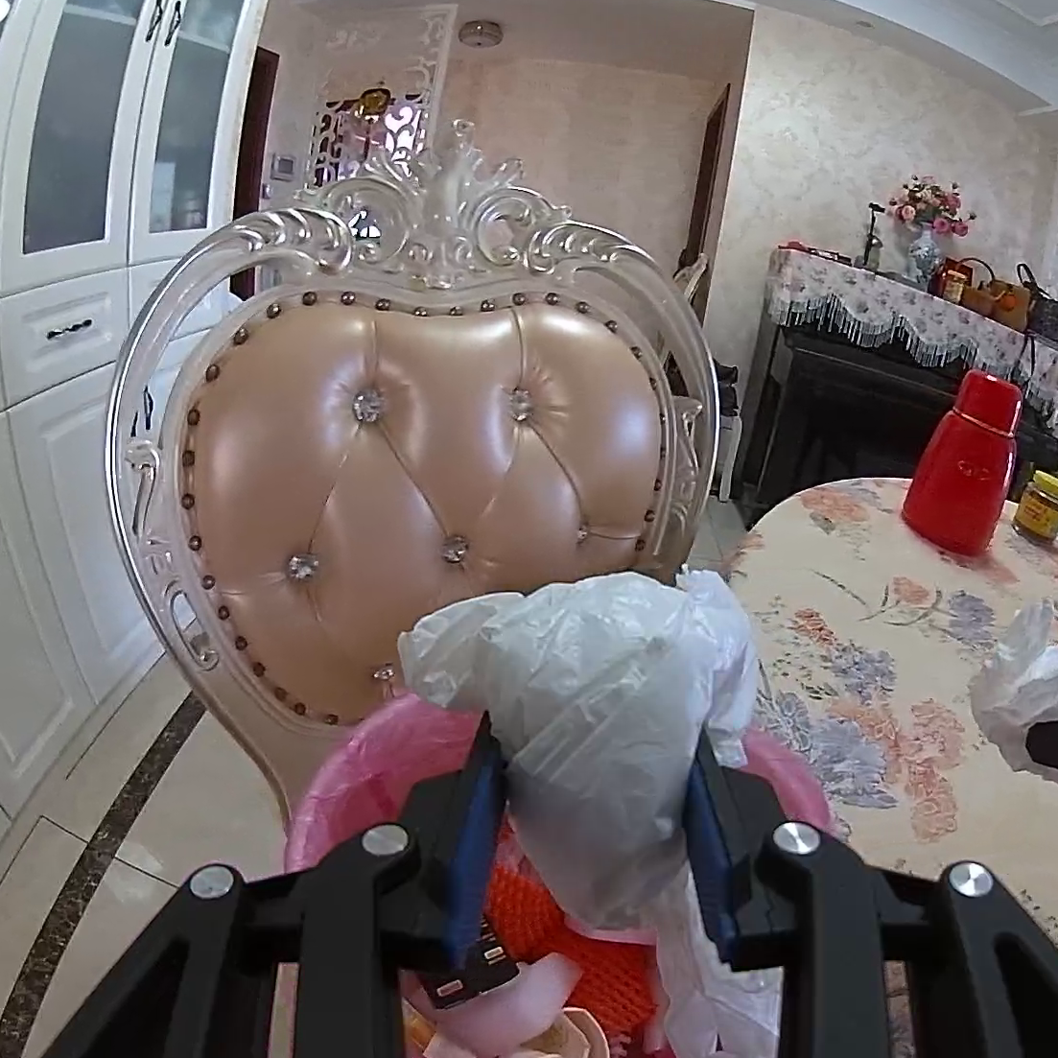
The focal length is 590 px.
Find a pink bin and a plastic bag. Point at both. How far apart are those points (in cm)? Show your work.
Pink bin: at (357, 803), depth ~ 25.0 cm
Plastic bag: at (602, 678), depth ~ 10.5 cm
Gap across the image ~ 14.2 cm
Depth gap = 25.0 - 10.5 = 14.5 cm
Distance = sqrt(gap across the image**2 + depth gap**2) = sqrt(14.2**2 + 14.5**2) = 20.3 cm
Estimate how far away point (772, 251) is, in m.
2.30
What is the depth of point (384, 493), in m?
0.41
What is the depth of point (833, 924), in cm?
5.9
